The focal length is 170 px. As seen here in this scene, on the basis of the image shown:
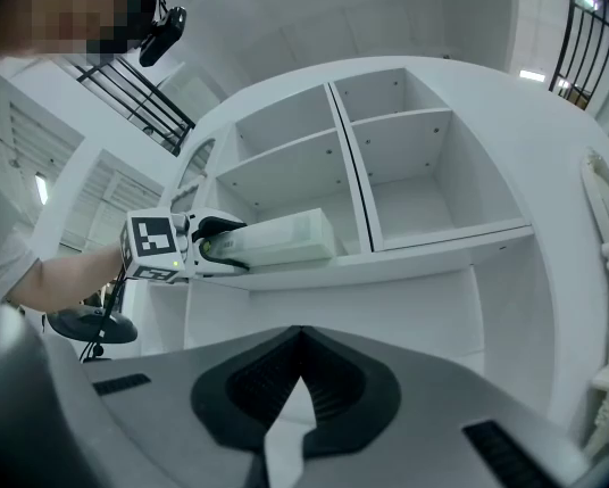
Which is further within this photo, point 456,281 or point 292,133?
point 292,133

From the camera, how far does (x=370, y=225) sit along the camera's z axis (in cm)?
25.6

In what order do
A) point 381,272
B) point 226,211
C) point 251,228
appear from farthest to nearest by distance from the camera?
1. point 226,211
2. point 381,272
3. point 251,228

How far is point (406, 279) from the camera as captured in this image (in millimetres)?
416

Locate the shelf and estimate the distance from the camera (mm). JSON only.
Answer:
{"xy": [422, 249], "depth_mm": 216}

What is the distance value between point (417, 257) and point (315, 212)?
0.167 meters

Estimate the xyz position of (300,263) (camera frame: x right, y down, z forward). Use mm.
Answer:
(-6, 32, 282)

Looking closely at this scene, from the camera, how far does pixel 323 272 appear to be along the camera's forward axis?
29.7 centimetres

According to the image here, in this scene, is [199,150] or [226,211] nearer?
[226,211]

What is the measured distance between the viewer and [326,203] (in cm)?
57.0

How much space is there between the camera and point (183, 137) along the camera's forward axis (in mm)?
1827

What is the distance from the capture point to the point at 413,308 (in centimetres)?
38.8

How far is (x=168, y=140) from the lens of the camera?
163.5 cm

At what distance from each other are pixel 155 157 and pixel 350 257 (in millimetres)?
2169

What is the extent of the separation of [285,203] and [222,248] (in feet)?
1.261

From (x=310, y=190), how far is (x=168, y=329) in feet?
2.341

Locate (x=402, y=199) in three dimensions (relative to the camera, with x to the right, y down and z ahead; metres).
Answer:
(0.307, -0.136, 0.484)

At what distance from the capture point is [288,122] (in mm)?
604
